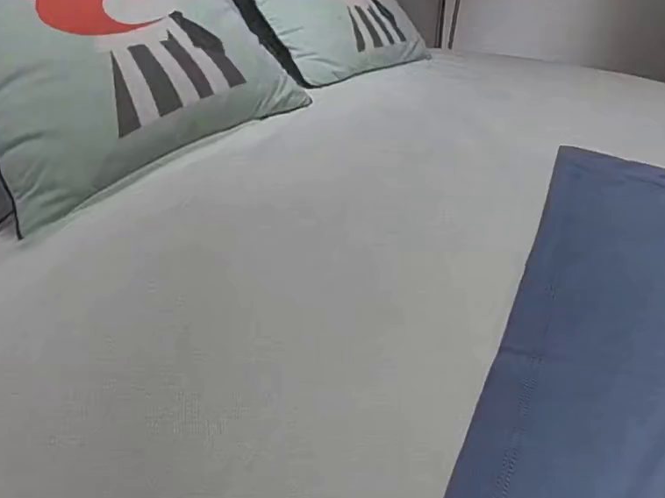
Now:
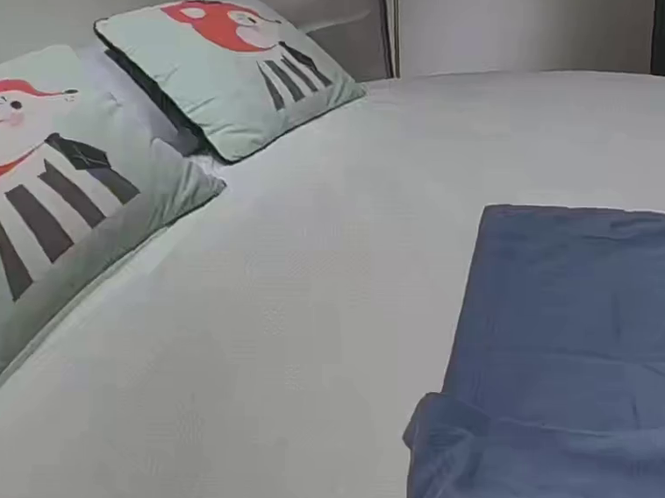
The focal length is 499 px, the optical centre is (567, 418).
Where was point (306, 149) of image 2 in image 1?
[382, 89]
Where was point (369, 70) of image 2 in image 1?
[430, 39]
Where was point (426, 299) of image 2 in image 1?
[515, 193]
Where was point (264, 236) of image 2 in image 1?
[361, 137]
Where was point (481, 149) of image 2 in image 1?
[546, 113]
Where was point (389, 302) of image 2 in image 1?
[484, 190]
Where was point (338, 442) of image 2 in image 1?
[451, 257]
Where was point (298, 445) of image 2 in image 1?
[417, 255]
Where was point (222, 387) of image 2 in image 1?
[341, 217]
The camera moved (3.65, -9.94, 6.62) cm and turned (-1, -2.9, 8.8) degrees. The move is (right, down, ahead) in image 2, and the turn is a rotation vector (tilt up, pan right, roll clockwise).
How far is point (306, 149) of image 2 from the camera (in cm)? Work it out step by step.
Match in image 1: (382, 89)
Lens distortion: too large to triangulate
Estimated depth ≈ 56.0 cm
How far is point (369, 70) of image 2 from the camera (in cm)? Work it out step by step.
Match in image 1: (430, 39)
Lens distortion: too large to triangulate
Estimated depth ≈ 184.6 cm
